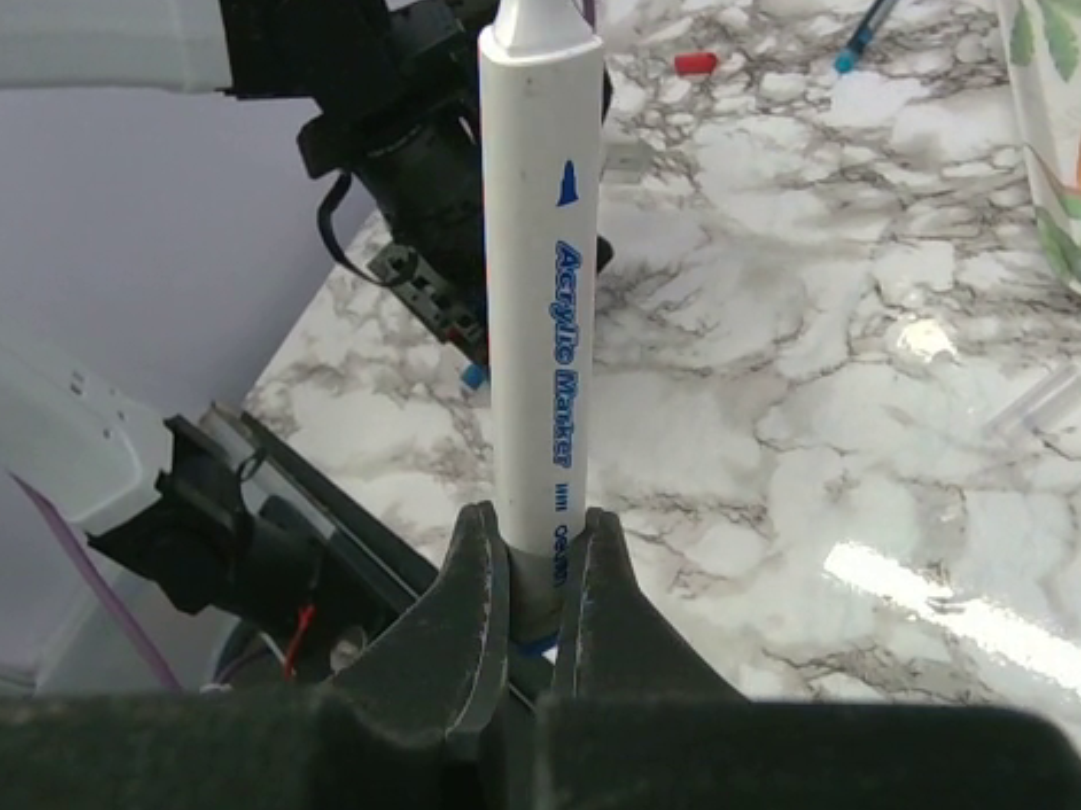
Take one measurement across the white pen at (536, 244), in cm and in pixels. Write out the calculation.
Real size ≈ 1.2 cm
Opposite edges: (485, 246), (595, 243)
Size in the image = sqrt((595 - 485)^2 + (246 - 243)^2) = 110 px
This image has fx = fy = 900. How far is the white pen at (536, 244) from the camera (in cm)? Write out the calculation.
Distance = focal length * real size / size in the image = 900 * 1.2 / 110 = 9.8 cm
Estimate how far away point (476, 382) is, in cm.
60.0
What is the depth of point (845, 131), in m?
0.510
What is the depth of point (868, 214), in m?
0.472
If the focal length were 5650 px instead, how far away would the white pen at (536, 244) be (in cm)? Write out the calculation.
Distance = focal length * real size / size in the image = 5650 * 1.2 / 110 = 61.6 cm
